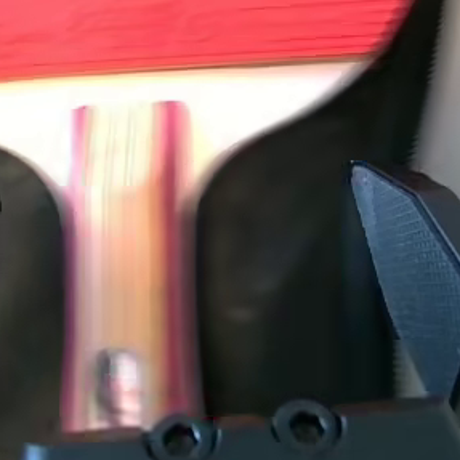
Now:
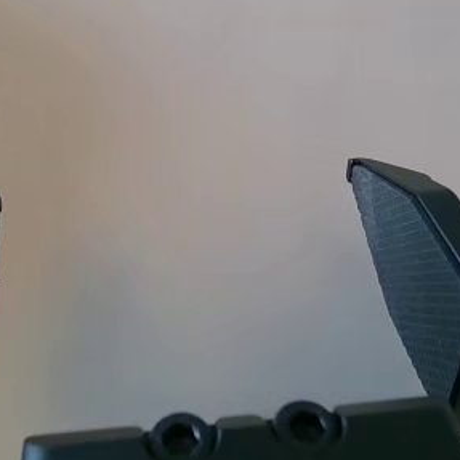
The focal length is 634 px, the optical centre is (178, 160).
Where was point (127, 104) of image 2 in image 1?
out of view
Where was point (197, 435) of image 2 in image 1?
on the gripper
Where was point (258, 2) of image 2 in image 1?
out of view
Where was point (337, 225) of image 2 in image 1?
out of view
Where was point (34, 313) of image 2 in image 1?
out of view
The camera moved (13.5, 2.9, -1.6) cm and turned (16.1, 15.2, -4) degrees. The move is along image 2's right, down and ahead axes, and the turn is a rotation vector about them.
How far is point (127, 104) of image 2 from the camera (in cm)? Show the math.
Same point in image 1: out of view, so can't triangulate
Estimated depth ≈ 19.5 cm
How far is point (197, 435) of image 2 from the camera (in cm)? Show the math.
Same point in image 1: it moves with the camera, so can't triangulate
Estimated depth ≈ 6.3 cm
